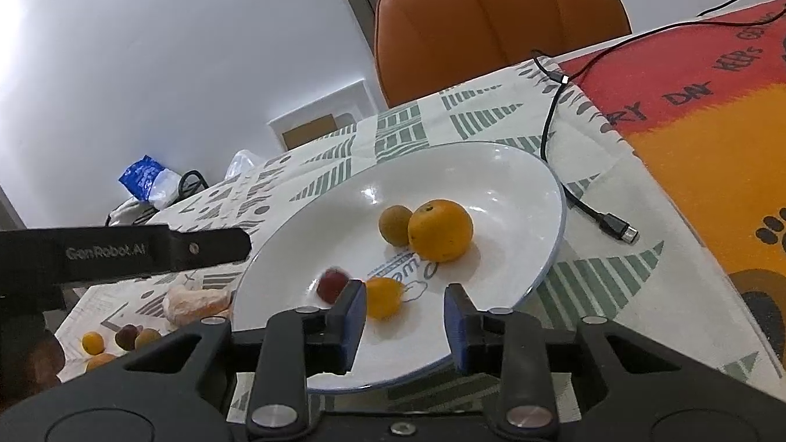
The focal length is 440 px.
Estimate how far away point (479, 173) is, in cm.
28.7
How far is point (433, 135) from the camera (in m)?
0.435
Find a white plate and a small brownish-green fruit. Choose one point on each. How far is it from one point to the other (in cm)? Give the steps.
White plate: at (513, 175), depth: about 26.1 cm
Small brownish-green fruit: at (395, 224), depth: about 28.5 cm
Difference across the image: about 7.9 cm
Depth difference = 28.5 - 26.1 = 2.4 cm
Straight-line distance = sqrt(difference across the image^2 + depth difference^2) = sqrt(7.9^2 + 2.4^2) = 8.3 cm
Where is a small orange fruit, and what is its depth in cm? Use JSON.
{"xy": [385, 298], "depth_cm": 23.0}
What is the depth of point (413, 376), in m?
0.158
